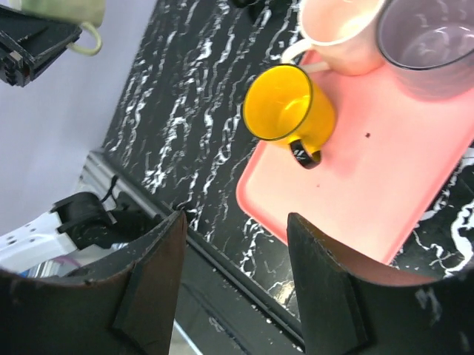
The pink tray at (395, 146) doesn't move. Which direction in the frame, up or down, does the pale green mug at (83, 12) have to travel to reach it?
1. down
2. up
1. down
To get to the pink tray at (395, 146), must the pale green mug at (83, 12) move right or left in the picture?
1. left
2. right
2. right
